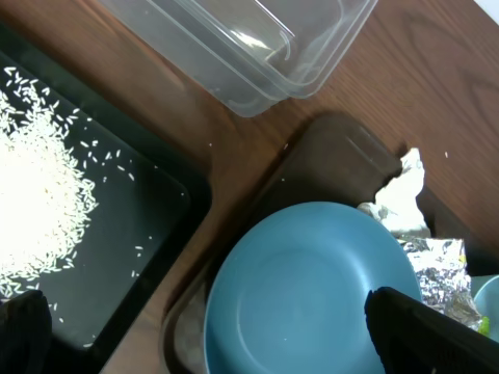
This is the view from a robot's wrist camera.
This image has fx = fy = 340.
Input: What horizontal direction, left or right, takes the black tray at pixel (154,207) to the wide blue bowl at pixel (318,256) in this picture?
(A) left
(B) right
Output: B
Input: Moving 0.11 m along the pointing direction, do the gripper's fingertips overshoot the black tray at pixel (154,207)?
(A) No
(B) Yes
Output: A
